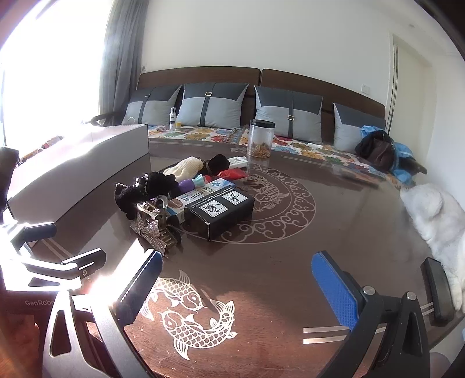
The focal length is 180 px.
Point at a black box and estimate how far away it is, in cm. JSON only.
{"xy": [210, 215], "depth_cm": 24.2}
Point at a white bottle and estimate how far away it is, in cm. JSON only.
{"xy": [173, 109], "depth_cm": 112.0}
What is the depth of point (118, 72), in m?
1.199
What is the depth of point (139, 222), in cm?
22.5
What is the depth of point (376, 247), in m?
0.248
